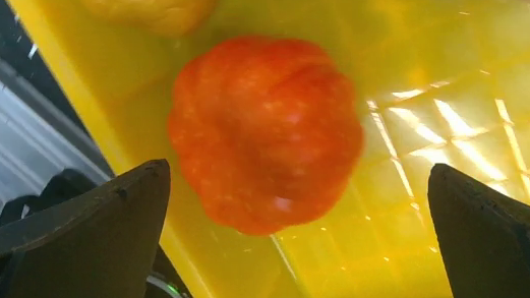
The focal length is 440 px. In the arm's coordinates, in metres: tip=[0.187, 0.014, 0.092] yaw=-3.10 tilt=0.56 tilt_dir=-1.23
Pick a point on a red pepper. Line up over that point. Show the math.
Red pepper: pixel (265, 131)
Spot straight below the gripper: (302, 160)
Offset right in the image ≈ -0.014 m
Offset up in the image ≈ 0.011 m
Image right, in the arm's axes = (cos(yaw), sin(yaw)) = (cos(-3.10), sin(-3.10)) = (-0.999, -0.042)
Image up, in the arm's axes = (-sin(yaw), cos(yaw)) = (0.042, -0.999)
Move = offset right × image right + offset up × image up = -0.014 × (-0.999, -0.042) + 0.011 × (0.042, -0.999) = (0.014, -0.010) m
New position = tip + move = (0.187, 0.014) + (0.014, -0.010) = (0.201, 0.004) m
Length of the move = √(0.014² + (-0.010)²) = 0.017 m
Lined up to begin with (within 0.02 m)? 0.017 < 0.02, so yes
